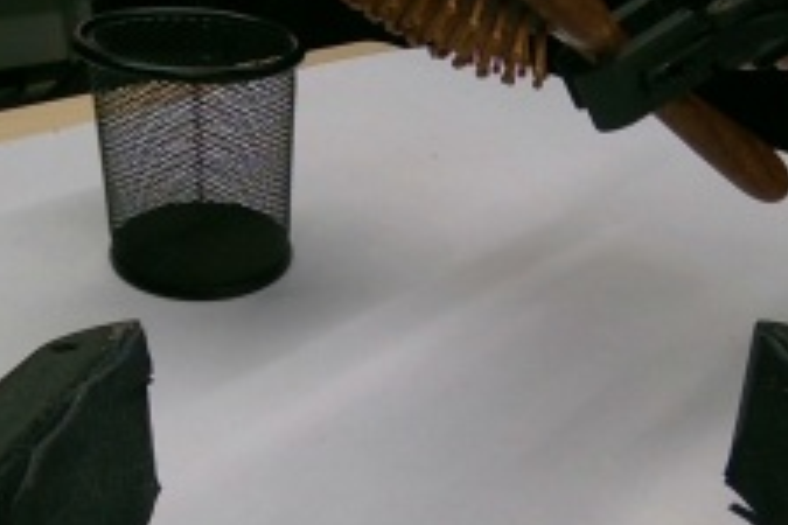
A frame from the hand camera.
**how long the cup is?**
It's about 12.8 centimeters long.

**What's the actual width across the cup?**
7.5 centimeters, roughly.

**Is the cup or the wooden hairbrush the nearer one?**
It's the wooden hairbrush.

